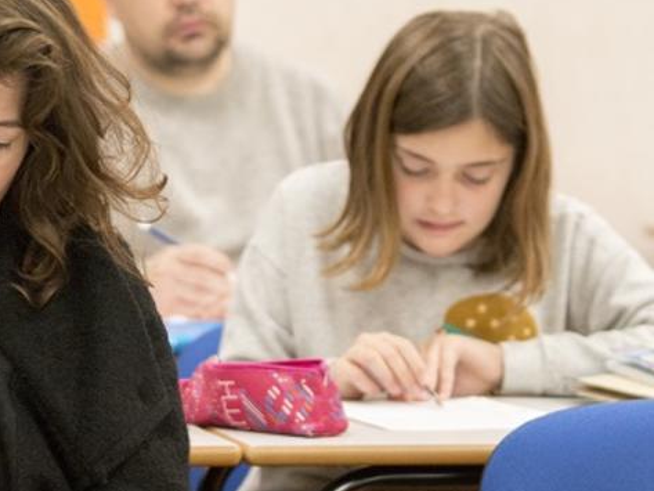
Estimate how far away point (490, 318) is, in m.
5.731
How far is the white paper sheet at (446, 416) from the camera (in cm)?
508.2
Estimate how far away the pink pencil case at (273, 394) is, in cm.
482.8
